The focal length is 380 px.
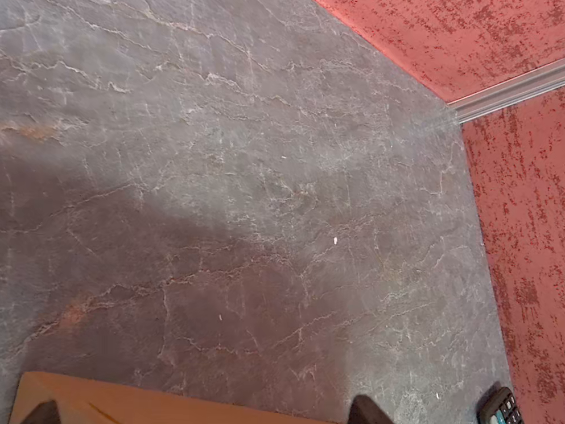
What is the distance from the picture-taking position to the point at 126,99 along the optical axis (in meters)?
0.248

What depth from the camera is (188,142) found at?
28.5cm

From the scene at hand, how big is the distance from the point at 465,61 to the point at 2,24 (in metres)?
0.712

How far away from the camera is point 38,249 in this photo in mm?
186

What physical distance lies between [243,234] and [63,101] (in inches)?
6.41

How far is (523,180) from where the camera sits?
798 millimetres

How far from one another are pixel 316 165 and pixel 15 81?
0.944 feet

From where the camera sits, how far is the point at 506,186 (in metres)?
0.813

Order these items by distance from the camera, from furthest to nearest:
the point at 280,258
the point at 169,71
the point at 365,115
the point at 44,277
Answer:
the point at 365,115
the point at 280,258
the point at 169,71
the point at 44,277

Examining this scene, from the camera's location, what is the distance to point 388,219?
20.16 inches

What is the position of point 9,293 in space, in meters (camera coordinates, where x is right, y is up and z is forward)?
(-0.139, -0.039, 0.172)

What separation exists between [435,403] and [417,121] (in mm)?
375

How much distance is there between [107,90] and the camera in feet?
0.782

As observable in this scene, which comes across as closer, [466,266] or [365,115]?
[365,115]

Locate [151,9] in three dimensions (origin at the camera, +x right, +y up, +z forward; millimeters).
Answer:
(-103, 148, 281)

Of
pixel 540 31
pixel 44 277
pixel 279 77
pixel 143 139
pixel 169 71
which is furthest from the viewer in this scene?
pixel 540 31

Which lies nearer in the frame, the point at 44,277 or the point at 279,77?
the point at 44,277

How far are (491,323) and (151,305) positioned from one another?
2.048ft

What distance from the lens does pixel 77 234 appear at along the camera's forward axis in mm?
205

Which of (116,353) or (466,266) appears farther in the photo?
(466,266)

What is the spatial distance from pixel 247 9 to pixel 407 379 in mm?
404

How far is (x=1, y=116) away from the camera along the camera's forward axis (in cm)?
18.3

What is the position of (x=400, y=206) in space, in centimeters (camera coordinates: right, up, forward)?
(14.5, 0.7, 54.4)
